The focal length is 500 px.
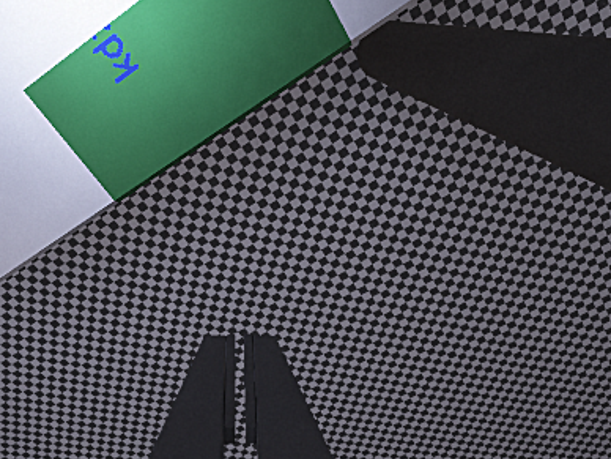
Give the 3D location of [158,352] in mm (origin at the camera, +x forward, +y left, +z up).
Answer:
(1000, 308, -256)

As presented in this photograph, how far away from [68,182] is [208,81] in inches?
2.63

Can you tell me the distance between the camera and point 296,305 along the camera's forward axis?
100.3 cm

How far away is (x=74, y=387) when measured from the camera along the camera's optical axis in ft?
3.295

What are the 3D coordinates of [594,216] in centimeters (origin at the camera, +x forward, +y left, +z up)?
(102.1, -53.2, 2.2)

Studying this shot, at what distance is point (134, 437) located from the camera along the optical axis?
42.67 inches

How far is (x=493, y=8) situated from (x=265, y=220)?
19.54 inches

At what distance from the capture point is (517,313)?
1.090m

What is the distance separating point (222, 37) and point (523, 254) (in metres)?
0.975

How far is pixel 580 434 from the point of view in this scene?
4.152 ft

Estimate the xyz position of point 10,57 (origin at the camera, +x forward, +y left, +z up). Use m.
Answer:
(0.162, 0.103, 0.060)

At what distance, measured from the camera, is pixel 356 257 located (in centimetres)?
97.9

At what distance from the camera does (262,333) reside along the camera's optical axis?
1019 mm

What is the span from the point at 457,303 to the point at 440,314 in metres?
0.040

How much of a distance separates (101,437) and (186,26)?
1135 millimetres

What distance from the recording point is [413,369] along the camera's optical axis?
111.4cm

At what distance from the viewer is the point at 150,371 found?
1016 millimetres
